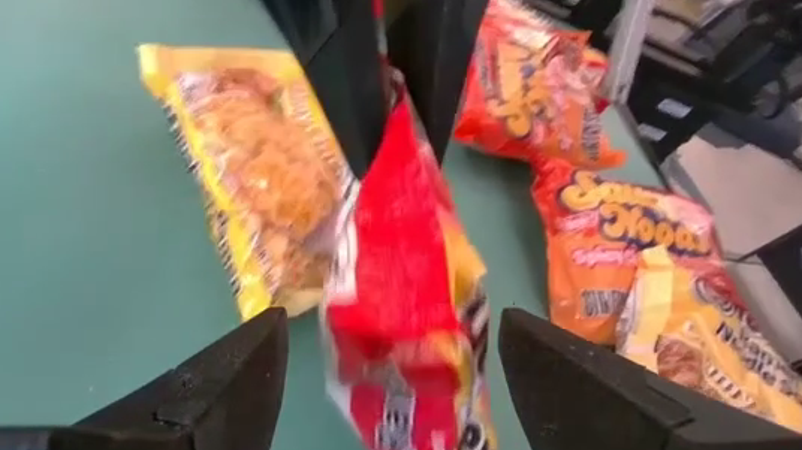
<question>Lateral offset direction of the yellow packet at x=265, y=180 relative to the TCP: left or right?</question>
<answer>Left</answer>
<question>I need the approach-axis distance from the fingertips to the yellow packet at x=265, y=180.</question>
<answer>Approximately 9.4 cm</answer>
